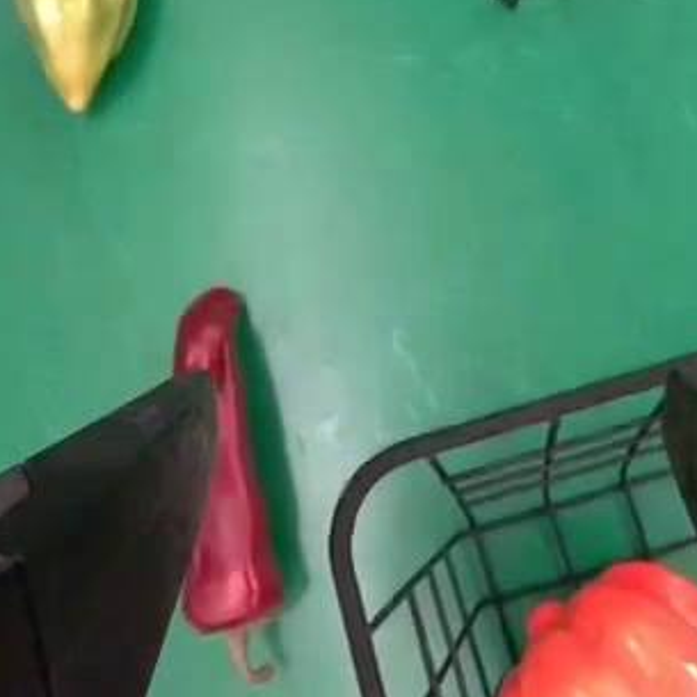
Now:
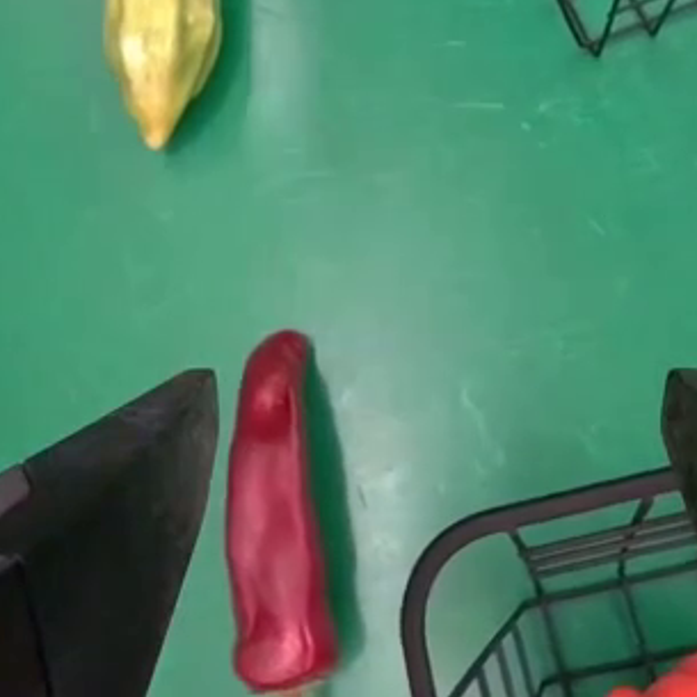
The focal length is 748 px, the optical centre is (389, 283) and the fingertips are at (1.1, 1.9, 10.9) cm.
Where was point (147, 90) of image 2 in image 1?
[64, 52]
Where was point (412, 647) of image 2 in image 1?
[340, 570]
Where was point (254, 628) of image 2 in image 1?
[200, 572]
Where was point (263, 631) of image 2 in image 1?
[209, 575]
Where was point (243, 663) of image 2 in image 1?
[192, 607]
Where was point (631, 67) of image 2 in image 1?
[546, 16]
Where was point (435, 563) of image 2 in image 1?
[358, 493]
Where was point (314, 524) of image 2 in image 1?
[254, 473]
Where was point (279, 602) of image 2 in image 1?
[224, 547]
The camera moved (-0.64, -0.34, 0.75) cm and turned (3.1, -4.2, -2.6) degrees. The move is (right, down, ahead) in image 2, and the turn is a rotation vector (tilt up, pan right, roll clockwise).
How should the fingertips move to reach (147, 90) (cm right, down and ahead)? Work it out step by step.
In image 1: (64, 52)
Lens distortion: small
Corrected for the turn = (64, 52) rotated by (-3.1, 4.2, 2.6) degrees = (141, 89)
Shift in x = 141 − 147 = -6 px, too small to triangulate
Depth by eye ≈ 31.6 cm
Right of the camera = (x − centre x) × depth ÷ focal length = (147 − 389) × 31.6 ÷ 748 = -10.2 cm
Down from the camera = (y − centre y) × depth ÷ focal length = (90 − 283) × 31.6 ÷ 748 = -8.2 cm
From the fingertips = (right, down, depth) − fingertips = (-10.2, -8.2, 31.6) − (1.1, 1.9, 10.9) = (-11.3, -10.1, 20.7) cm
Between the fingers? no
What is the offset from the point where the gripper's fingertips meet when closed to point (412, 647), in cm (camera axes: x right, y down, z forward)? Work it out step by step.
In image 1: (340, 570)
Lens distortion: small
Corrected for the turn = (340, 570) rotated by (-3.1, 4.2, 2.6) degrees = (380, 615)
Shift in x = 380 − 412 = -32 px
Pixels from centre = 380 − 389 = -9 px
Depth = (focal length × move right − pixels from centre × move ahead) ÷ shift = (748 × (-0.64) − (-9) × 0.75) ÷ (-32) = (-478.72 − (-6.75)) ÷ (-32) = -471.97 ÷ (-32) = 14.7 cm
Right of the camera = (x − centre x) × depth ÷ focal length = (412 − 389) × 14.7 ÷ 748 = 0.5 cm
Down from the camera = (y − centre y) × depth ÷ focal length = (647 − 283) × 14.7 ÷ 748 = 7.2 cm
From the fingertips = (right, down, depth) − fingertips = (0.5, 7.2, 14.7) − (1.1, 1.9, 10.9) = (-0.6, 5.3, 3.8) cm
Between the fingers? no
